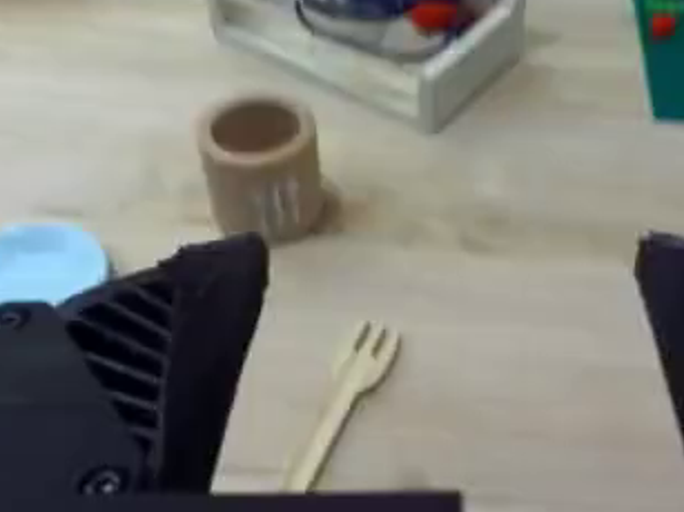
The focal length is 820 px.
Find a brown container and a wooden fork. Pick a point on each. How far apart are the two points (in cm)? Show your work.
Brown container: pixel (257, 168), depth ≈ 39.3 cm
Wooden fork: pixel (344, 395), depth ≈ 36.3 cm
Difference across the image ≈ 11.2 cm
Depth difference = 39.3 - 36.3 = 3.0 cm
Total distance = sqrt(difference across the image^2 + depth difference^2) = sqrt(11.2^2 + 3.0^2) = 11.6 cm
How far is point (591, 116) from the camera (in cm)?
51.9
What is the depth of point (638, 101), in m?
0.53
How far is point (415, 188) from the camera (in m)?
0.47
